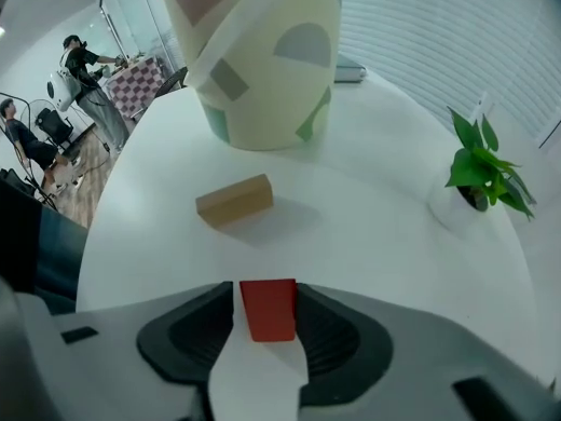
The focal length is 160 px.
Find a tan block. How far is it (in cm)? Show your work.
Pixel: (235, 199)
Opposite edges: (200, 216), (271, 188)
Apparent size = sqrt((271 - 200)^2 + (216 - 188)^2) = 76 px
Real size ≈ 6.0 cm
Depth = focal length * real size / apparent size = 160 * 6.0 / 76 = 12.6 cm
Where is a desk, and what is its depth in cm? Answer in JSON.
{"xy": [380, 247], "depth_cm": 11.6}
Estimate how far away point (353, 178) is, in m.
0.153
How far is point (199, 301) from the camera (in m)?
0.073
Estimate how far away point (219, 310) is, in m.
0.080
